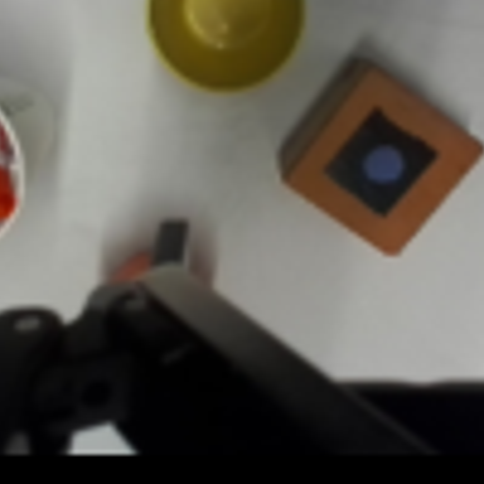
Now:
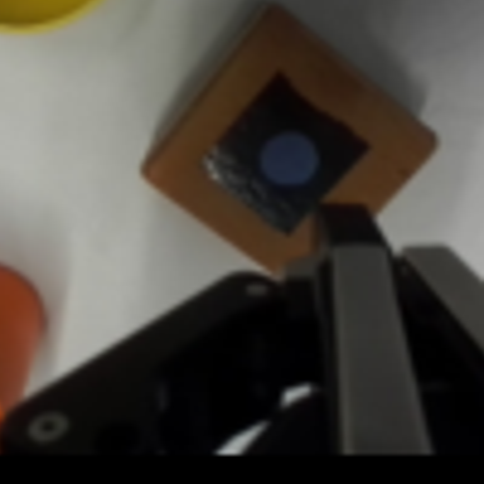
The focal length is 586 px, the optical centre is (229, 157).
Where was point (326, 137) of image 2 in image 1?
[409, 149]
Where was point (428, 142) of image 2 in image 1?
[477, 149]
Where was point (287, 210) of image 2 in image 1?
[383, 200]
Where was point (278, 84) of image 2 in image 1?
[375, 114]
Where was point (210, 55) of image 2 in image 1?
[319, 96]
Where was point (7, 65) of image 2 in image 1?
[177, 109]
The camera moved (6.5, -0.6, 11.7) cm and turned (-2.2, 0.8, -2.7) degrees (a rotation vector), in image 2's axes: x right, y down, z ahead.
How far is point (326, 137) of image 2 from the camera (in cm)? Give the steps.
In image 1: (409, 149)
Lens distortion: small
Without the rotation = (409, 149) rotated by (2.2, -0.8, 2.7) degrees = (401, 135)
Disparity in x = 401 - 326 = 75 px
Pixels from centre = 401 - 229 = 172 px
Depth = (focal length * move right - pixels from centre * move ahead) / disparity = (586 * 6.5 - 172 * 11.7) / 75 = (3809 - 2012.4) / 75 = 1796.6 / 75 = 24.0 cm
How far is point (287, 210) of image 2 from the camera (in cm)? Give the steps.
In image 1: (383, 200)
Lens distortion: small
Without the rotation = (383, 200) rotated by (2.2, -0.8, 2.7) degrees = (372, 184)
Disparity in x = 372 - 287 = 85 px
Pixels from centre = 372 - 229 = 143 px
Depth = (focal length * move right - pixels from centre * move ahead) / disparity = (586 * 6.5 - 143 * 11.7) / 85 = (3809 - 1673.1) / 85 = 2135.9 / 85 = 25.1 cm
